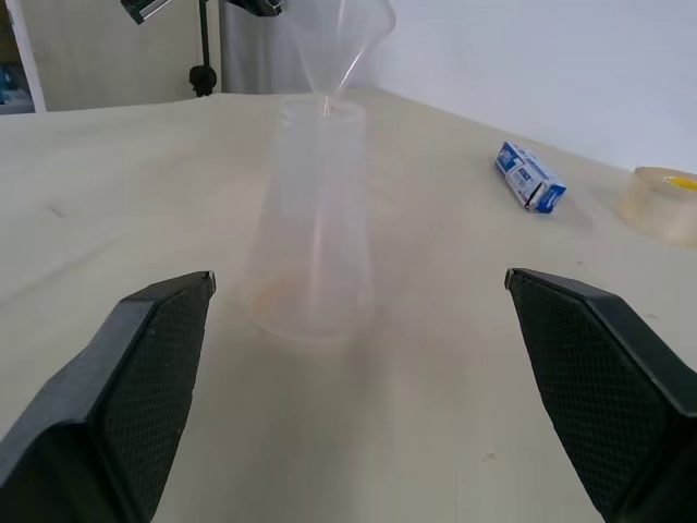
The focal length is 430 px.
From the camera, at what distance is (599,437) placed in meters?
0.069

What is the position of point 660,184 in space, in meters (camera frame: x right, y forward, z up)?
(0.325, 0.433, 0.077)

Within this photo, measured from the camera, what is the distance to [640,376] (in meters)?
0.061

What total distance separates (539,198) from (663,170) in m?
0.160

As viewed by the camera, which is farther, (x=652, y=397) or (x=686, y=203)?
(x=686, y=203)

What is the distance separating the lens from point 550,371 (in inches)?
3.27

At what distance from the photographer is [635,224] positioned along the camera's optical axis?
1.450 feet

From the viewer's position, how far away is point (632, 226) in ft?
1.442

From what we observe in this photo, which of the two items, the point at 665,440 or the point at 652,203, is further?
the point at 652,203

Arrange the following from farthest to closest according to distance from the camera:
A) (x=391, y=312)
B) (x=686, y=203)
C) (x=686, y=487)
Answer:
(x=686, y=203), (x=391, y=312), (x=686, y=487)

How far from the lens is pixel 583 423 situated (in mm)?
73

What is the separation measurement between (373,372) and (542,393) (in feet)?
0.516

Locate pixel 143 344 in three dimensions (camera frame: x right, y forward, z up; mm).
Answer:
(-30, 65, -13)

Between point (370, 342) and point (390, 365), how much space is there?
0.021 m

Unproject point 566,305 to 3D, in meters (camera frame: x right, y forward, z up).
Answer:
(0.041, 0.077, -0.008)

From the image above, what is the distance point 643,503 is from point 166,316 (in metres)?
0.079

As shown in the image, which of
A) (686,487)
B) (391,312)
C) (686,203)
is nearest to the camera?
(686,487)

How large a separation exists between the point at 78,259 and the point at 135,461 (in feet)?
0.948

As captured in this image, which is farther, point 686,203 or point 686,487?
point 686,203

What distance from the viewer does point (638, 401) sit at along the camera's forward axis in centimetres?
6.1

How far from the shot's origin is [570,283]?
8.3 cm

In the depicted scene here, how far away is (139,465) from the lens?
0.063 metres
